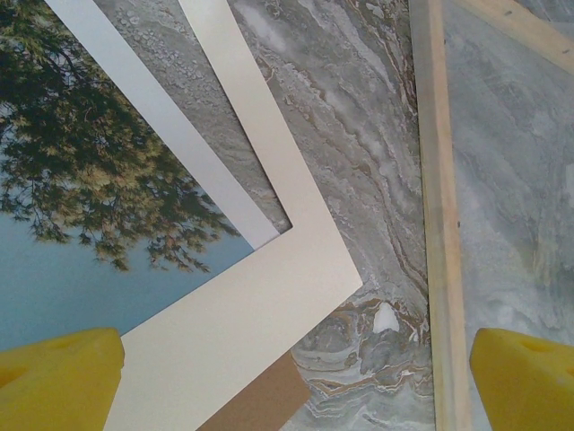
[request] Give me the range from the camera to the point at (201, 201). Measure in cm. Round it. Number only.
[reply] 16
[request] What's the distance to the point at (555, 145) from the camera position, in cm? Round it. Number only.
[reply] 36
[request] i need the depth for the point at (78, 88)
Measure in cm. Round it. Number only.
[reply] 14
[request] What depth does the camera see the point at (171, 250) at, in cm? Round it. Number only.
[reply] 15
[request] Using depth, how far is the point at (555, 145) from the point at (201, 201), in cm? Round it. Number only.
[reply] 38
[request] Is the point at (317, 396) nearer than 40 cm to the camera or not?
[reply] yes
